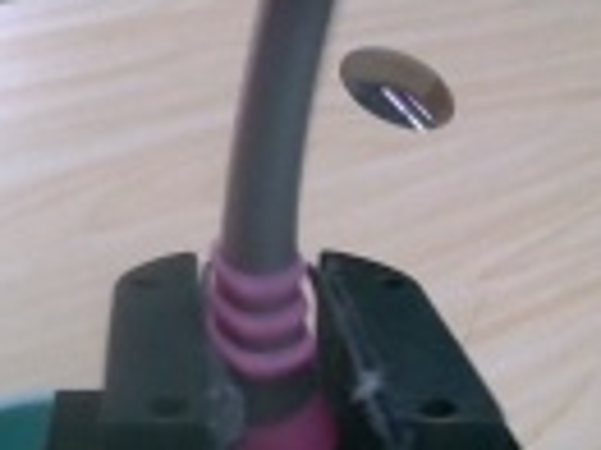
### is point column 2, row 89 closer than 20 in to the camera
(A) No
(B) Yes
(B)

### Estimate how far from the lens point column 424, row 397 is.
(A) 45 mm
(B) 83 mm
(B)

